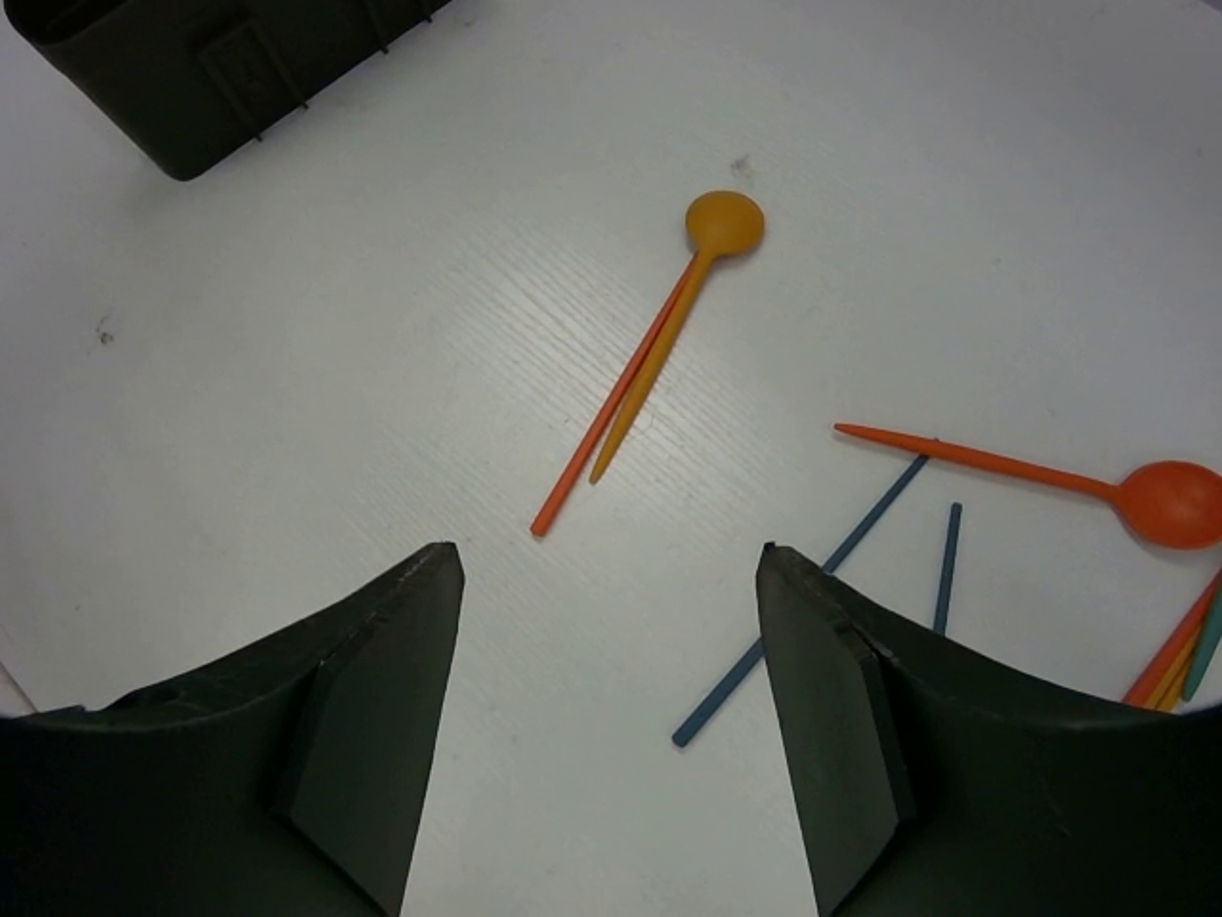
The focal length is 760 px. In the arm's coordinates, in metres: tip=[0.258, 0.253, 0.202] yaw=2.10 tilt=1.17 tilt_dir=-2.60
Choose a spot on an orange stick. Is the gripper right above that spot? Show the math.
Orange stick: pixel (596, 430)
Where the gripper would land: (630, 639)
Gap right in the image ≈ -0.015 m
Gap up in the image ≈ 0.097 m
Image right, in the arm's axes = (cos(yaw), sin(yaw)) = (cos(2.10), sin(2.10)) = (-0.505, 0.863)
Image up, in the arm's axes = (-sin(yaw), cos(yaw)) = (-0.863, -0.505)
Move = gap right * image right + gap up * image up = -0.015 * (-0.505, 0.863) + 0.097 * (-0.863, -0.505) = (-0.076, -0.062) m
Target = tip + move = (0.258, 0.253) + (-0.076, -0.062) = (0.182, 0.191) m
Distance to move = sqrt((-0.076)^2 + (-0.062)^2) = 0.098 m
Lined up (within 0.02 m)? 0.098 >= 0.02, so no
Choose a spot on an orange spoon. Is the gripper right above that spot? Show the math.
Orange spoon: pixel (1169, 501)
Where the gripper would land: (630, 639)
Gap right in the image ≈ 0.240 m
Gap up in the image ≈ 0.056 m
Image right, in the arm's axes = (cos(yaw), sin(yaw)) = (cos(2.10), sin(2.10)) = (-0.505, 0.863)
Image up, in the arm's axes = (-sin(yaw), cos(yaw)) = (-0.863, -0.505)
Move = gap right * image right + gap up * image up = 0.240 * (-0.505, 0.863) + 0.056 * (-0.863, -0.505) = (-0.170, 0.179) m
Target = tip + move = (0.258, 0.253) + (-0.170, 0.179) = (0.088, 0.432) m
Distance to move = sqrt((-0.170)^2 + 0.179^2) = 0.247 m
Lined up (within 0.02 m)? 0.247 >= 0.02, so no
